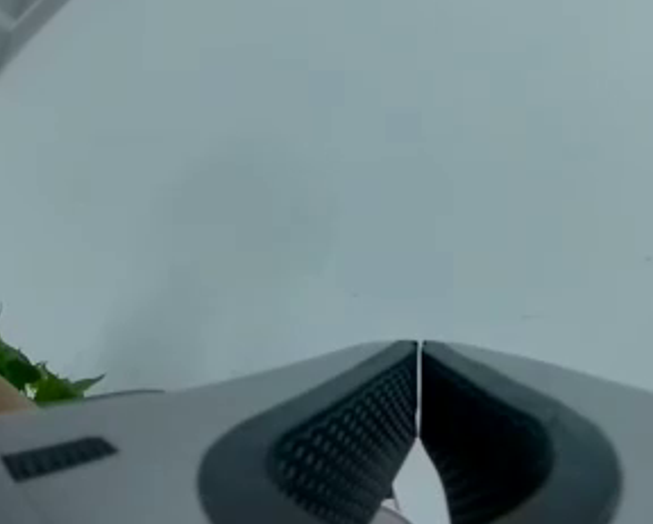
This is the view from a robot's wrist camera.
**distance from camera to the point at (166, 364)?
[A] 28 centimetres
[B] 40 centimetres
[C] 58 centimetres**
[C]

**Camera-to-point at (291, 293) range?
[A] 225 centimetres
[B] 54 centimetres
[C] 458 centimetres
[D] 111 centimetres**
[B]

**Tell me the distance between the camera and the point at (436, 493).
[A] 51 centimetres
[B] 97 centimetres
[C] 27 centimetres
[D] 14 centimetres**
[A]

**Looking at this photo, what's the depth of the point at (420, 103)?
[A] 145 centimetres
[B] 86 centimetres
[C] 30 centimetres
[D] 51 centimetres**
[D]

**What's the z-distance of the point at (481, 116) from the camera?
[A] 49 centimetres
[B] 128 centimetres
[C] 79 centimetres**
[A]

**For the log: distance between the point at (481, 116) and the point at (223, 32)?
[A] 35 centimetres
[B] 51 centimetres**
[B]

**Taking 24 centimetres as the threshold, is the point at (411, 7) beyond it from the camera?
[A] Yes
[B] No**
[A]

